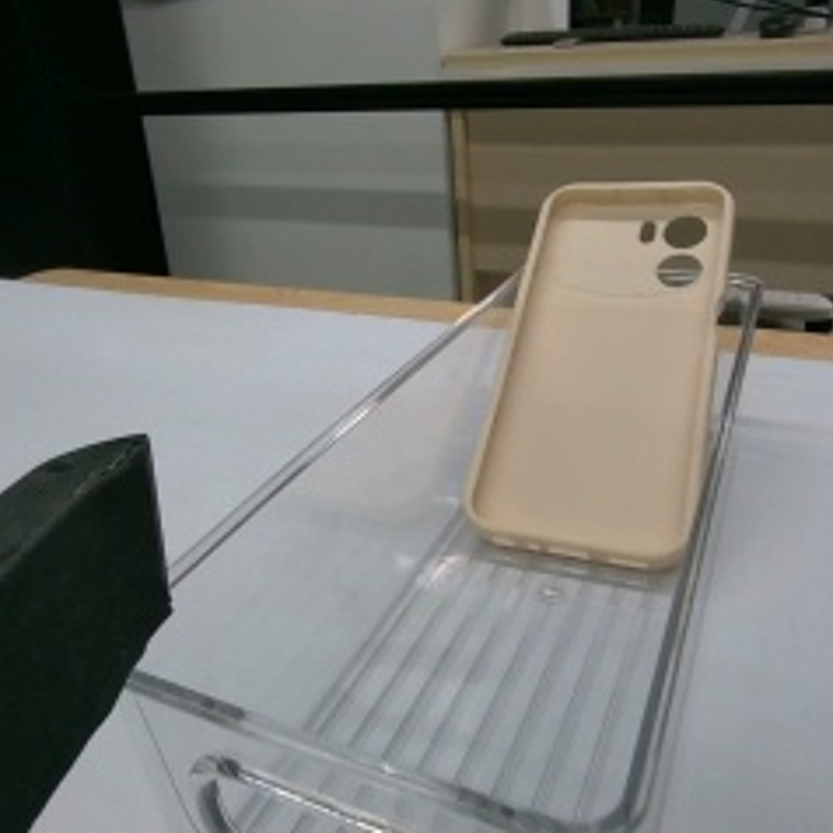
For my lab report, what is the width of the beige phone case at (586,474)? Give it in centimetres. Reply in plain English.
The beige phone case at (586,474) is roughly 7.9 cm across.
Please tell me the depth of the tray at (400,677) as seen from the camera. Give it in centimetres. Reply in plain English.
The distance from the camera to the tray at (400,677) is 21.9 cm.
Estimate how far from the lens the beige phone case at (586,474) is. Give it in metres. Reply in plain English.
Along the camera's viewing axis, the beige phone case at (586,474) is 0.272 m out.
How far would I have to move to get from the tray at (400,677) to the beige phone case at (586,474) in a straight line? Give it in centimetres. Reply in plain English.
The real-world distance between the tray at (400,677) and the beige phone case at (586,474) is approximately 9.8 cm.
